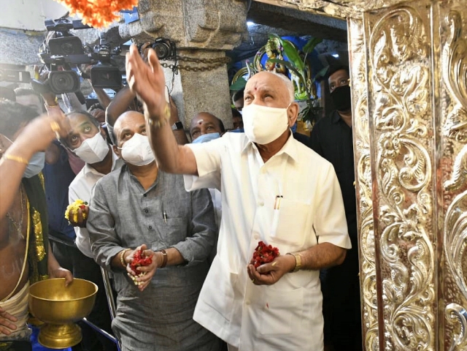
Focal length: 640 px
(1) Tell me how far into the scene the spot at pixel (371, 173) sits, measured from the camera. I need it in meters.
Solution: approximately 1.90m
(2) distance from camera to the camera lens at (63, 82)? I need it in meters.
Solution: approximately 2.44m
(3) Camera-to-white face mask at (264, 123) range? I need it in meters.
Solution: approximately 2.13m
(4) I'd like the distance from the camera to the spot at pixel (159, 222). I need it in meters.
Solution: approximately 2.42m
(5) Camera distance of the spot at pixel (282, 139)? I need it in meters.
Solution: approximately 2.21m
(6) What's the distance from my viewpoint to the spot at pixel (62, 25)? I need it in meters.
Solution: approximately 2.41m
